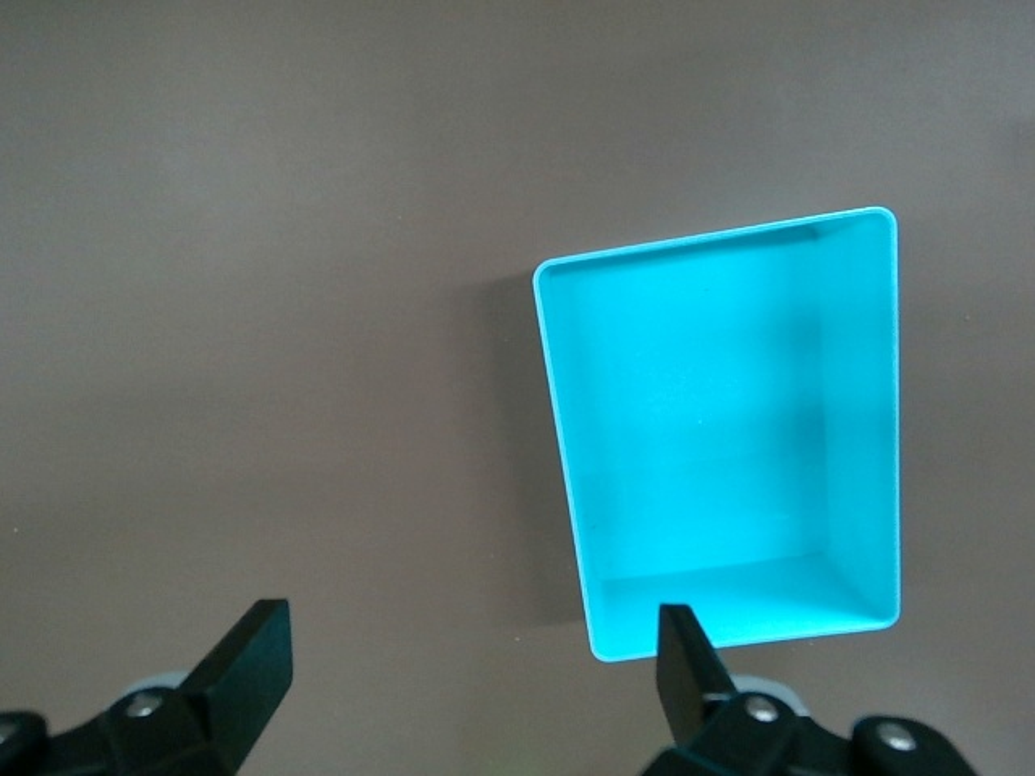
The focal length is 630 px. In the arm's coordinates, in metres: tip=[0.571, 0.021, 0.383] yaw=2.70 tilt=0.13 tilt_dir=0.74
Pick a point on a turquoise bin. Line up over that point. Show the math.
Turquoise bin: at (841, 275)
Going straight down, the gripper lands at: (525, 355)
Error right in the picture ≈ 0.248 m
Error up in the picture ≈ 0.068 m
Picture right, in the arm's axes = (cos(yaw), sin(yaw)) = (cos(2.70), sin(2.70)) = (-0.904, 0.427)
Picture up, in the arm's axes = (-sin(yaw), cos(yaw)) = (-0.427, -0.904)
Move = error right * picture right + error up * picture up = 0.248 * (-0.904, 0.427) + 0.068 * (-0.427, -0.904) = (-0.253, 0.044) m
Goal = tip + move = (0.571, 0.021) + (-0.253, 0.044) = (0.318, 0.065) m
Length of the move = sqrt((-0.253)^2 + 0.044^2) = 0.257 m
Lined up already (within 0.02 m)? 0.257 >= 0.02, so no
